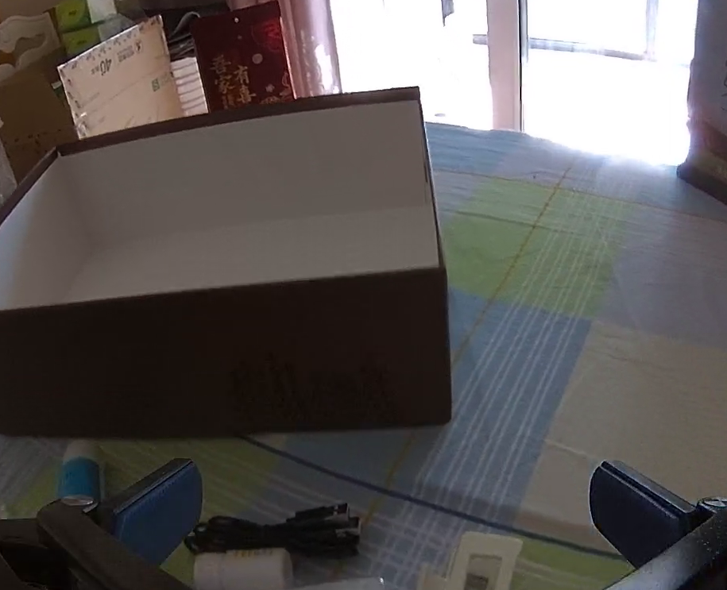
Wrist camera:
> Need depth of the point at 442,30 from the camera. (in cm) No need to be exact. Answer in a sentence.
The estimated depth of the point at 442,30 from the camera is 196 cm.
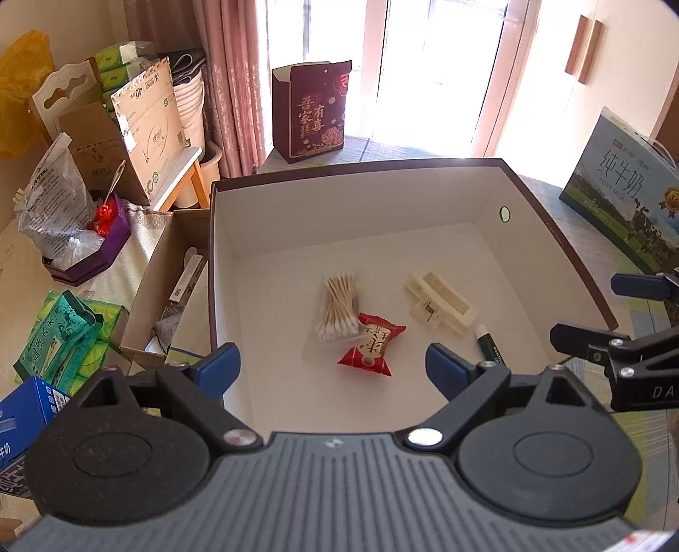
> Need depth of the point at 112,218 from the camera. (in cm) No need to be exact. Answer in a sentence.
The estimated depth of the point at 112,218 from the camera is 68 cm.
